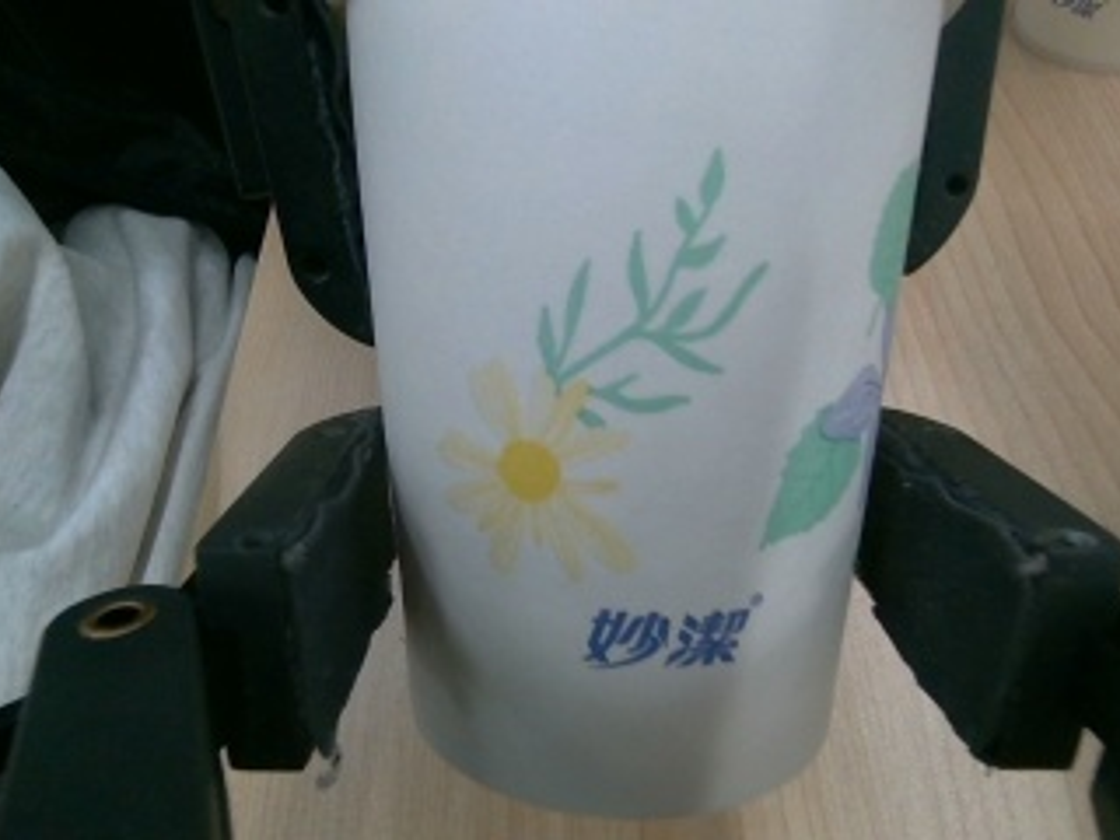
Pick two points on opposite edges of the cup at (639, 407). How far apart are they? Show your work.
True size ≈ 4.9 cm
Endpoints: (386, 407), (876, 407)
Size in the image = 876 − 386 = 490 px
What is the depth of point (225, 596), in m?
0.06
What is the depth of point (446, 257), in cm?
6.7
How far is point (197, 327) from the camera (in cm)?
25.3
